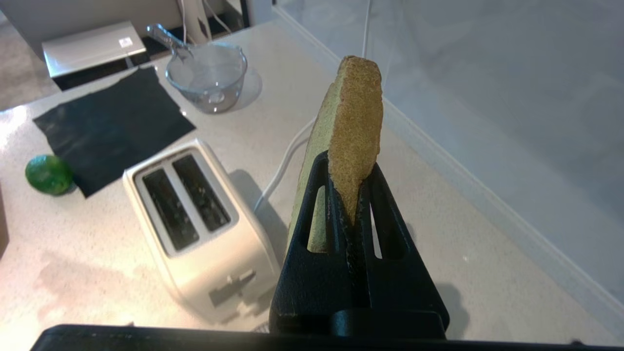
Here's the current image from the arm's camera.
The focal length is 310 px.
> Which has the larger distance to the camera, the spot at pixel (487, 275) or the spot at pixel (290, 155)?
It's the spot at pixel (290, 155).
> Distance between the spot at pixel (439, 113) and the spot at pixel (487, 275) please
Close to 297 millimetres.
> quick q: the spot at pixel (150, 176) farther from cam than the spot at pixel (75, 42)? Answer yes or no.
No
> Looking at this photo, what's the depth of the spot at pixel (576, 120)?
Its depth is about 397 millimetres.
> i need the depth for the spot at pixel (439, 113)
583 millimetres.
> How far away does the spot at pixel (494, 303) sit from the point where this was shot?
Somewhere near 501 millimetres.
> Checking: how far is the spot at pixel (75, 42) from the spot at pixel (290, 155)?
I get 1979 millimetres.
